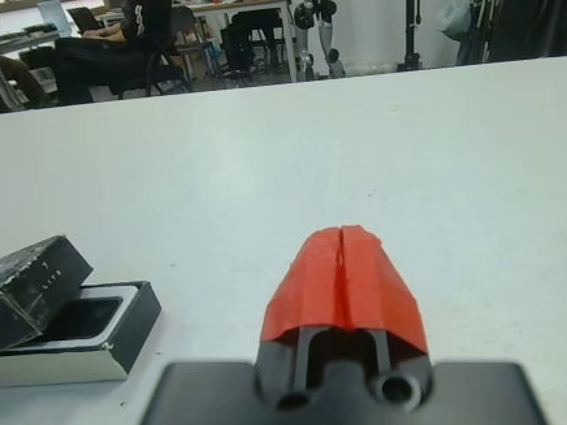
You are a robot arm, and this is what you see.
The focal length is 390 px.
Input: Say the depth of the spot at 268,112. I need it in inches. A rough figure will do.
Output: The depth is 22in.
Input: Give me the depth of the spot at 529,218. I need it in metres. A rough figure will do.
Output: Depth: 0.24m.
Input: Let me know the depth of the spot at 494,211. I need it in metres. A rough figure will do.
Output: It's about 0.26m away.
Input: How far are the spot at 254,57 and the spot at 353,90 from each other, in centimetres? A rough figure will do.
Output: It's about 322cm.
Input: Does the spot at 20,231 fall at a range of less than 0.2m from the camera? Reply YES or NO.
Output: NO
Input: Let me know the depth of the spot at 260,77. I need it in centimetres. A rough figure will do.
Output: Approximately 352cm.
